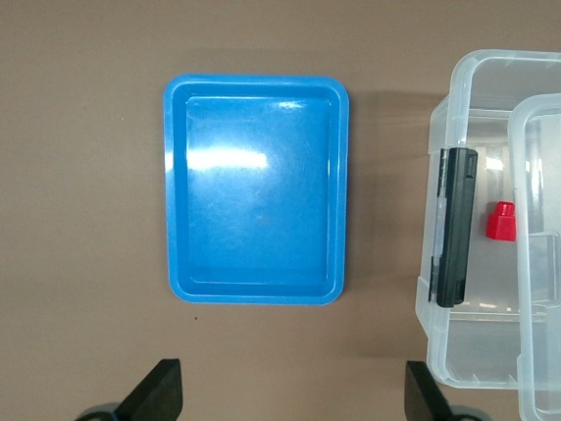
<question>Which object, the handle or the empty blue tray @ (257, 191), has the smaller real-world dimensions?
(a) the empty blue tray (b) the handle</question>
<answer>b</answer>
<question>Keeping the camera still, which direction would the handle have to move to be centred left-to-right in the image? Choose left or right.
(a) right (b) left</question>
<answer>b</answer>
<question>When the handle is moved to the empty blue tray @ (257, 191), does it go right or left in the photo?
(a) left (b) right</question>
<answer>a</answer>
<question>Across the image, toward the red block @ (503, 221), which way does the empty blue tray @ (257, 191) need to go? Left or right?
(a) left (b) right</question>
<answer>b</answer>
